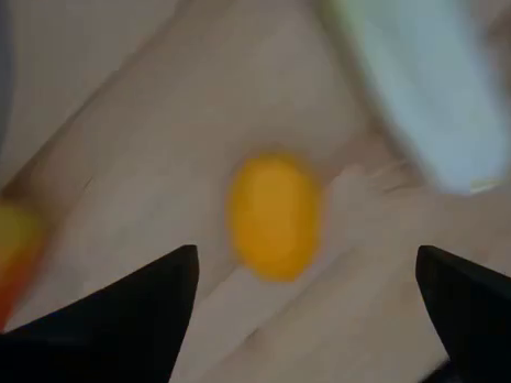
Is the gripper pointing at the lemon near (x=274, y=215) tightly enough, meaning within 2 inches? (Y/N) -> Y.
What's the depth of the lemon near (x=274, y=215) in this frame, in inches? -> 7.4 inches.
